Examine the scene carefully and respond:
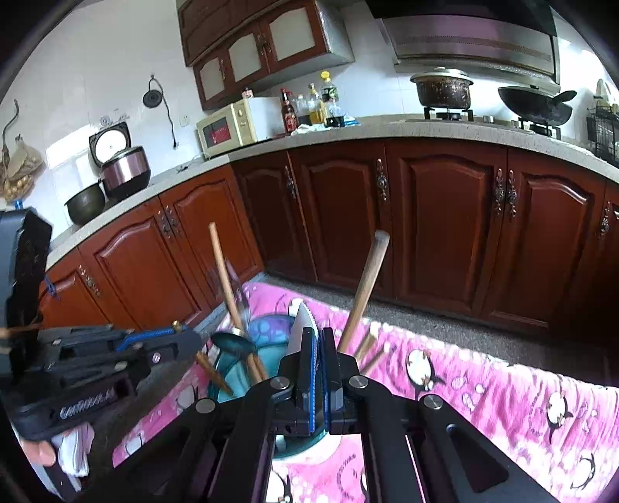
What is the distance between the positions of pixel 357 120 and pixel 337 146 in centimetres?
54.8

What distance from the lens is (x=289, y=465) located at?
0.21 metres

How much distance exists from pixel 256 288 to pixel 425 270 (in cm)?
68.9

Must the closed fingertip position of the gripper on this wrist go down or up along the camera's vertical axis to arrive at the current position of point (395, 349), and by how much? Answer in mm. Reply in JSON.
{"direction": "down", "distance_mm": 52}

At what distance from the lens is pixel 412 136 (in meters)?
0.58

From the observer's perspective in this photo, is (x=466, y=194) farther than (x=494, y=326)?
No

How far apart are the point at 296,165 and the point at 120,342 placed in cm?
93.2

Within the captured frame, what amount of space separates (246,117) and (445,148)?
106.2cm

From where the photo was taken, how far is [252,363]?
0.21 m

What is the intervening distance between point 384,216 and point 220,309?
975 mm

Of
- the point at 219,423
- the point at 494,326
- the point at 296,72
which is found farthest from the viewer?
the point at 296,72

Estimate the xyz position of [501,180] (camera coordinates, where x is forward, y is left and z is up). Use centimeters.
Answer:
(50.0, -56.3, 27.9)

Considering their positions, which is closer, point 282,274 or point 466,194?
point 466,194

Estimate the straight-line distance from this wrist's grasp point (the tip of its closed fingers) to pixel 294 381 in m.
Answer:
0.04

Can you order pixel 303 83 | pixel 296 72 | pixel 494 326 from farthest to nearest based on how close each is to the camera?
pixel 303 83 > pixel 296 72 > pixel 494 326

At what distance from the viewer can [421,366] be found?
0.23 m

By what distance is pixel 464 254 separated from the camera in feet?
2.35

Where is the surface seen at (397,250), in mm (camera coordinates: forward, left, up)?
(879, -332, 96)

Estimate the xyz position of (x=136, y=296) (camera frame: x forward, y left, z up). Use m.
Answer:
(0.845, 0.776, -0.094)

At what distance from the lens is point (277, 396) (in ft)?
0.25

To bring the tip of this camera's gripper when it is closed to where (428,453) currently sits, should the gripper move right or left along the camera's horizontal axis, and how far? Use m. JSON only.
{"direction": "right", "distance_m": 0.033}

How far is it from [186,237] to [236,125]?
718 millimetres

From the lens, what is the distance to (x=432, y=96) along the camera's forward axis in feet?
1.97

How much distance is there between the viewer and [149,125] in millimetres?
1046

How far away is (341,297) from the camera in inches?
48.43

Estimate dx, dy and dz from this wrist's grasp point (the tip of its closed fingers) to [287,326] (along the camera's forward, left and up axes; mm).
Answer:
(87, 24, -11)
